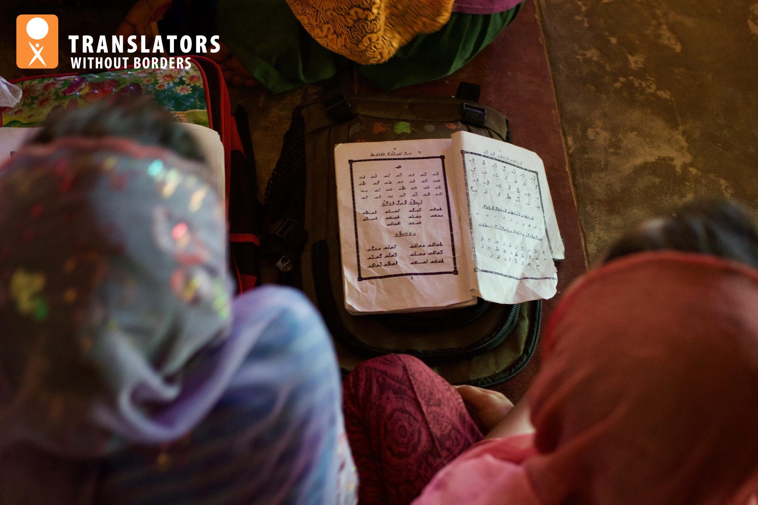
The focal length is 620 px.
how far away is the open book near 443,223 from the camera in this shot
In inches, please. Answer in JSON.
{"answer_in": 32.4}
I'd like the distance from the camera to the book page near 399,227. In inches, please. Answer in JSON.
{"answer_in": 32.2}
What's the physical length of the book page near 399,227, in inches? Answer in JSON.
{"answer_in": 8.8}
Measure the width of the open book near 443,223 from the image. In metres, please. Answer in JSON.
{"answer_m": 0.291}
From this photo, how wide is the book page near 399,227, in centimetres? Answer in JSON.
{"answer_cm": 15.6}
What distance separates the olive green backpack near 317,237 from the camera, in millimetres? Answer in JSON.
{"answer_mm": 827}
